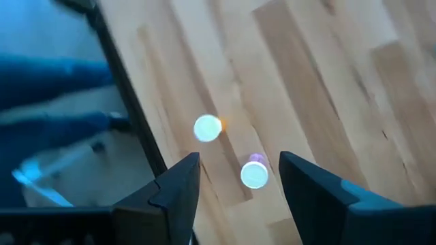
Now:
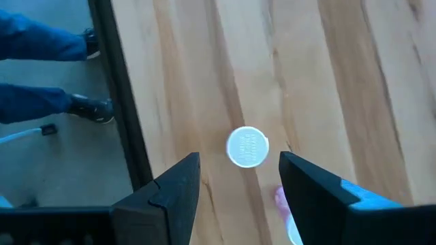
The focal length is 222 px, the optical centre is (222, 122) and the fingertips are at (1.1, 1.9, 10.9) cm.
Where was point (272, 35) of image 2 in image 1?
[226, 47]
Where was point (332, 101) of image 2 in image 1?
[278, 88]
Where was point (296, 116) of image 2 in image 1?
[253, 103]
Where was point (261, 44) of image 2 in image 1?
[218, 54]
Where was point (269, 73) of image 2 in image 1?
[229, 76]
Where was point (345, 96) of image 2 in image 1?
[288, 83]
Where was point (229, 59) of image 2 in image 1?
[197, 66]
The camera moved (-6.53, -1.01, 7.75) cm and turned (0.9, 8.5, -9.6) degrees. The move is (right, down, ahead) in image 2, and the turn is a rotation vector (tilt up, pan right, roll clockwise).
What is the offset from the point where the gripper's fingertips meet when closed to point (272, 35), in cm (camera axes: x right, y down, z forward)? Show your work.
In image 1: (226, 47)
Lens distortion: small
Without the rotation = (226, 47) rotated by (-0.9, -8.5, 9.6) degrees = (205, 50)
Shift in x = 205 - 272 = -67 px
Pixels from centre = 205 - 222 = -17 px
Depth = (focal length * move right - pixels from centre * move ahead) / shift = (222 * (-6.53) - (-17) * 7.75) / (-67) = (-1449.66 - (-131.75)) / (-67) = -1317.91 / (-67) = 19.7 cm
Right of the camera = (x - centre x) * depth / focal length = (272 - 222) * 19.7 / 222 = 4.4 cm
Down from the camera = (y - centre y) * depth / focal length = (35 - 122) * 19.7 / 222 = -7.7 cm
From the fingertips = (right, down, depth) - fingertips = (4.4, -7.7, 19.7) - (1.1, 1.9, 10.9) = (3.3, -9.6, 8.8) cm
Would closing now pinch that exact spot? no
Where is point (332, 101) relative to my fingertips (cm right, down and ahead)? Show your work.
In image 1: (278, 88)
Lens distortion: small
Without the rotation = (278, 88) rotated by (-0.9, -8.5, 9.6) degrees = (248, 99)
Shift in x = 248 - 332 = -84 px
Pixels from centre = 248 - 222 = 26 px
Depth = (focal length * move right - pixels from centre * move ahead) / shift = (222 * (-6.53) - 26 * 7.75) / (-84) = (-1449.66 - 201.5) / (-84) = -1651.16 / (-84) = 19.7 cm
Right of the camera = (x - centre x) * depth / focal length = (332 - 222) * 19.7 / 222 = 9.8 cm
Down from the camera = (y - centre y) * depth / focal length = (101 - 122) * 19.7 / 222 = -1.9 cm
From the fingertips = (right, down, depth) - fingertips = (9.8, -1.9, 19.7) - (1.1, 1.9, 10.9) = (8.7, -3.8, 8.8) cm
Would closing now pinch that exact spot? no
